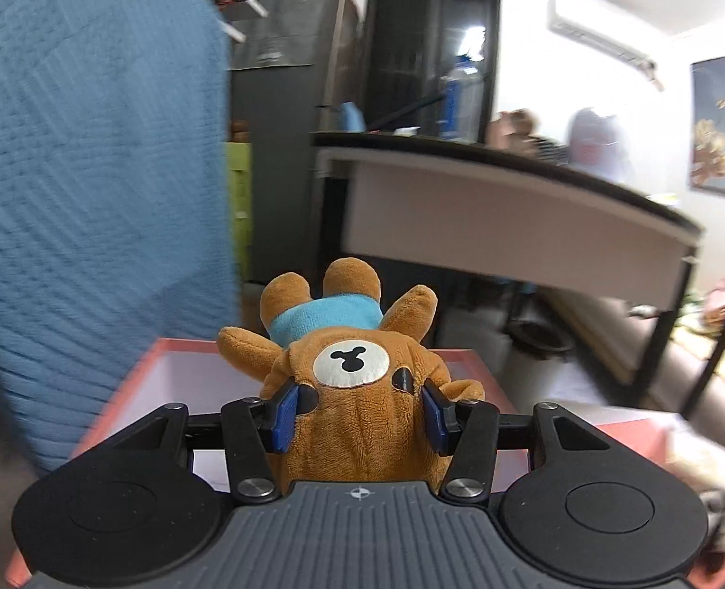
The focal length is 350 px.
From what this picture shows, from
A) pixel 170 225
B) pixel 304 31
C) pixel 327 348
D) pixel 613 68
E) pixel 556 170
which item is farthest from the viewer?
pixel 613 68

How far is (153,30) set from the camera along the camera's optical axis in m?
0.216

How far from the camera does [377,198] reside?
1.716ft

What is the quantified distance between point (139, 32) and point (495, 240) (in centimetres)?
52.5

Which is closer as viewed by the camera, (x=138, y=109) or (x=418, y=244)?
(x=138, y=109)

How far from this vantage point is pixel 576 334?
153.5 cm

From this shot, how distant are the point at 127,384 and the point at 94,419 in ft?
0.166

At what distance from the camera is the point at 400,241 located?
1.776 ft

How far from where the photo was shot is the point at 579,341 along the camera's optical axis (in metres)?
1.491

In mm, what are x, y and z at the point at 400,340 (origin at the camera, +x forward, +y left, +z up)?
(158, -17, -21)

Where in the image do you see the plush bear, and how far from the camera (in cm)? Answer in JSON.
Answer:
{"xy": [359, 385], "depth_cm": 13.3}

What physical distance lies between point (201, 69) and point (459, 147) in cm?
32.4

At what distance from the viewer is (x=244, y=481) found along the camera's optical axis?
61mm

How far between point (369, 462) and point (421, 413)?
0.027 meters

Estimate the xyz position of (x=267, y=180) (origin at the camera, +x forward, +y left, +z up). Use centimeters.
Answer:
(166.7, 47.0, 56.6)

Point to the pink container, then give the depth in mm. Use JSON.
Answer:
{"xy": [183, 361], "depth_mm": 339}

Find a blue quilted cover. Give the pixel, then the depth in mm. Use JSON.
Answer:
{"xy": [93, 148], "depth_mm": 192}

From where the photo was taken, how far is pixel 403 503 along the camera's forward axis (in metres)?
0.056

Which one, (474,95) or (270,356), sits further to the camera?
(474,95)

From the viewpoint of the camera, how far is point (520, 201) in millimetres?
476
